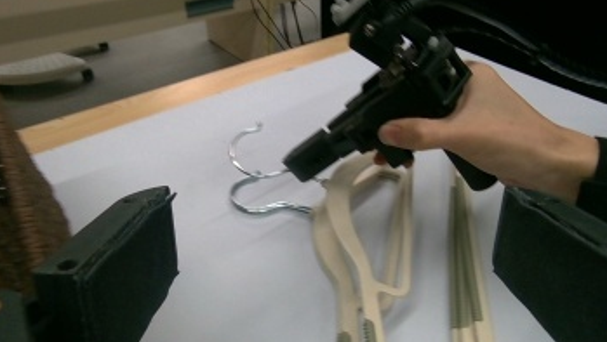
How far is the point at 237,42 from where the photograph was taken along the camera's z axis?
1.93m

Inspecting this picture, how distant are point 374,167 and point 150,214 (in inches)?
12.27

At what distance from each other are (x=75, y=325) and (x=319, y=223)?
264mm

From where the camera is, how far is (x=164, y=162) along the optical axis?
37.8 centimetres

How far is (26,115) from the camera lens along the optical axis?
1499mm

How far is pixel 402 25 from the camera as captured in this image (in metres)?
0.23

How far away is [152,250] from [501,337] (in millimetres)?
252

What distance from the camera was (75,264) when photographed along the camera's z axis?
0.06 metres

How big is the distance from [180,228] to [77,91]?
1666mm

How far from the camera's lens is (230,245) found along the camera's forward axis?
0.986ft

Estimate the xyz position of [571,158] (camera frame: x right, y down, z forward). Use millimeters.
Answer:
(169, -8, 240)

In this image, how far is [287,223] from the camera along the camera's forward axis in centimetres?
32.1

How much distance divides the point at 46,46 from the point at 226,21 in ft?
2.98

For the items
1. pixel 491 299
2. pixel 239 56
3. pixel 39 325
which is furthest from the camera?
pixel 239 56

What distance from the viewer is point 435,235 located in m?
0.32

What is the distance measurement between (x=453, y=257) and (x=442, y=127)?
114 mm

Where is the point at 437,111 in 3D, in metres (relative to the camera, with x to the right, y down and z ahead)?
(0.086, -0.038, 0.245)

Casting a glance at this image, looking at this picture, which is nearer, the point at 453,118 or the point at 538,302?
the point at 538,302

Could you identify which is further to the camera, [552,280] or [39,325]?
[552,280]

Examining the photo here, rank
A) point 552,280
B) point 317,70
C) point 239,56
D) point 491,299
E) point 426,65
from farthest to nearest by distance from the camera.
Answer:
point 239,56
point 317,70
point 491,299
point 426,65
point 552,280

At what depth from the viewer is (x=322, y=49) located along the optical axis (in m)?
0.65

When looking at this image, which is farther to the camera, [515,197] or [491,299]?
[491,299]

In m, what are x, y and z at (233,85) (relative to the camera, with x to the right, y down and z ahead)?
(-0.100, -0.122, 0.545)
